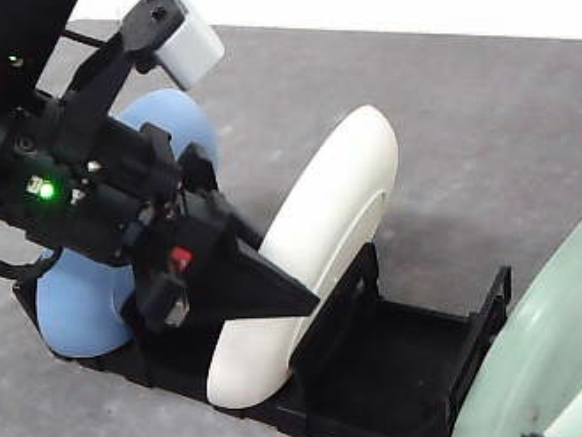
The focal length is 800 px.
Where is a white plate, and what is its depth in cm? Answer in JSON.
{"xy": [331, 213], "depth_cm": 38.6}
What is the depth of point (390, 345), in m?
0.539
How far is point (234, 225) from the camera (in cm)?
37.6
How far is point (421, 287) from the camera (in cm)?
57.5
